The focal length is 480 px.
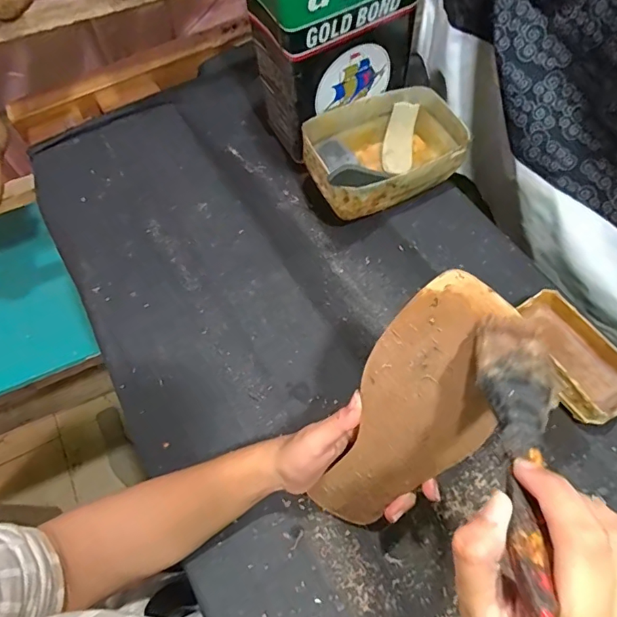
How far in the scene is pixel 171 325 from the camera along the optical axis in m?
0.52

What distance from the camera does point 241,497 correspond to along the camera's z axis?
386mm

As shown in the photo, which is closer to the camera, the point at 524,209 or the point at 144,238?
the point at 144,238

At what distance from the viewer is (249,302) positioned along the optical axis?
536mm

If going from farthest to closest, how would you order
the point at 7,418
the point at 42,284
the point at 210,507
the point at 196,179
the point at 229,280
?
the point at 7,418
the point at 42,284
the point at 196,179
the point at 229,280
the point at 210,507

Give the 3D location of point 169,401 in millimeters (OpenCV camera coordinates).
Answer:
(-140, 94, 483)

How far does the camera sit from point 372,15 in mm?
492

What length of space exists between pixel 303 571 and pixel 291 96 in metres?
0.48

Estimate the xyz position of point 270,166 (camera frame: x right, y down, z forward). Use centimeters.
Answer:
(-5.4, -20.0, 67.4)

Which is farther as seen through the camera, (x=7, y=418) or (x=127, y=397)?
(x=7, y=418)

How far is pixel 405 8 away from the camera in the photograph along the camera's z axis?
504 millimetres

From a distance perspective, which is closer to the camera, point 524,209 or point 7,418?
point 524,209

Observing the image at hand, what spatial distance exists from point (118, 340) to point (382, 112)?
1.367 feet

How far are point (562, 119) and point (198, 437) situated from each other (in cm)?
58.9

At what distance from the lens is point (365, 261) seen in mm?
583

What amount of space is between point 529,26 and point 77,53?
78.7cm

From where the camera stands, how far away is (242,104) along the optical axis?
70.2cm

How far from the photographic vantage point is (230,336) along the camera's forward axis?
1.697ft

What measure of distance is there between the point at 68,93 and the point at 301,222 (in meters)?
0.40

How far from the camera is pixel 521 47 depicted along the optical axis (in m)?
0.61

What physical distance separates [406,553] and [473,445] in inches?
6.02

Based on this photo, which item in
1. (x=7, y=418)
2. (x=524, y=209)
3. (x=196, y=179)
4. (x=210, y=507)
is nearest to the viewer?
(x=210, y=507)

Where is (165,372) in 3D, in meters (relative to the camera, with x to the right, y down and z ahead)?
(-0.149, 0.067, 0.497)
